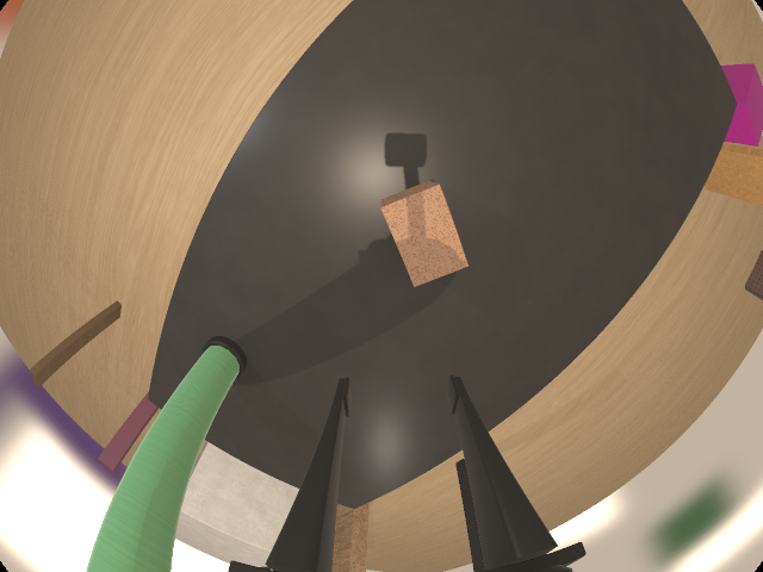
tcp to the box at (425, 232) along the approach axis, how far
7.8 inches
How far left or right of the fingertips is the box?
1.5 inches to the right
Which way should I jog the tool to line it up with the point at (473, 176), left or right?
right
